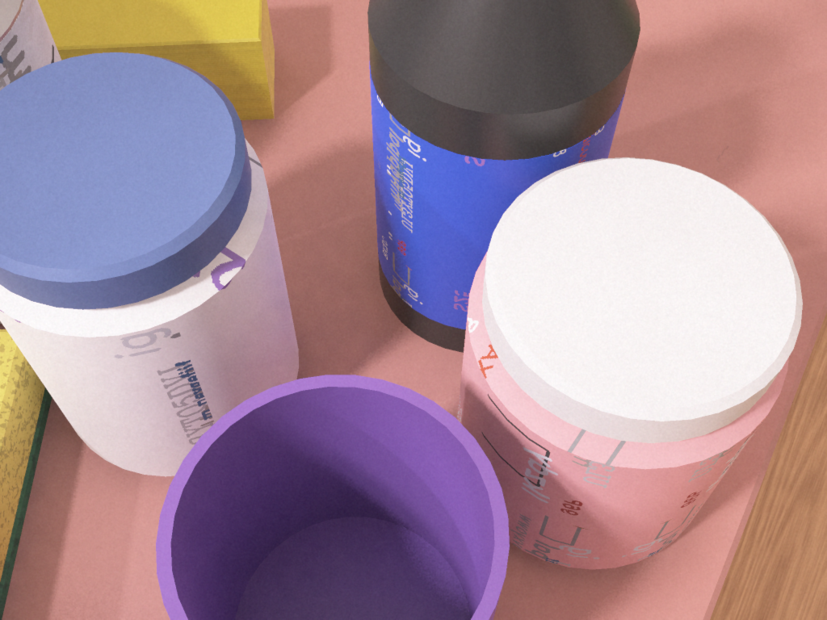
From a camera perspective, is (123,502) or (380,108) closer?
(380,108)

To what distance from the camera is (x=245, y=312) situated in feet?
0.81

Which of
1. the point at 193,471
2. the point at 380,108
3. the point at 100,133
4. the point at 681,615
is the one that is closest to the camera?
the point at 193,471

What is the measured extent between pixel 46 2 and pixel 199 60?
59mm

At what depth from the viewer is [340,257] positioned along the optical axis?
342 mm

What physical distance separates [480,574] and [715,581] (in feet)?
0.28

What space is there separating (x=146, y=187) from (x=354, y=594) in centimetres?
12.9

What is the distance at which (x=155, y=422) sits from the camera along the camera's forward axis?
262mm

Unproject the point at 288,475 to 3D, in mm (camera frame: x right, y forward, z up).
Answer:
(-32, 252, -42)

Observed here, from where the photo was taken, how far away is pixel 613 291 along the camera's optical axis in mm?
217

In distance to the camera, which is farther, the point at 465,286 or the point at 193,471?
the point at 465,286

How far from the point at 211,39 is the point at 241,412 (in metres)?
0.17

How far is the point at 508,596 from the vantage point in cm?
28.1

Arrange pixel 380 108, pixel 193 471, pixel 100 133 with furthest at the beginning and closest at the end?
pixel 380 108 > pixel 100 133 > pixel 193 471

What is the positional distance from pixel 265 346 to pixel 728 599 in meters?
0.87

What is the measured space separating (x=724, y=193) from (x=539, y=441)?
7.3 centimetres

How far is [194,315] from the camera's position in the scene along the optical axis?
0.23 metres

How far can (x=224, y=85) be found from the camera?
1.174 ft

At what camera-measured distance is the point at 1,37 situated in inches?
9.77

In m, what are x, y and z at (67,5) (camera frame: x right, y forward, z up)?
(-0.122, 0.349, 0.108)

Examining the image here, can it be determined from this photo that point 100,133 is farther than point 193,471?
Yes

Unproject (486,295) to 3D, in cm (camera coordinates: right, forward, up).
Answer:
(1.6, 22.1, 0.3)

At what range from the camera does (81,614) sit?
0.28 meters
